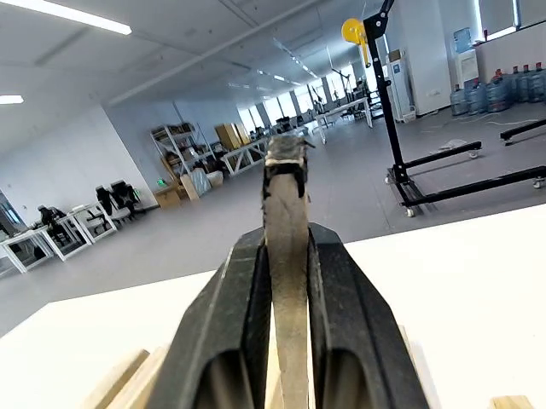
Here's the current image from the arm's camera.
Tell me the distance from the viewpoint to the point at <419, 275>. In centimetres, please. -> 32.1
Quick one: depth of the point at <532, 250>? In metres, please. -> 0.291
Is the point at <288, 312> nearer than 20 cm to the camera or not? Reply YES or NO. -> YES
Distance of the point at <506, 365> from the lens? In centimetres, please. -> 20.0
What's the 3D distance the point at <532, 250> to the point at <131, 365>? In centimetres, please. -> 50.3
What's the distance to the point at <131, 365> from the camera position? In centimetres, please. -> 33.3
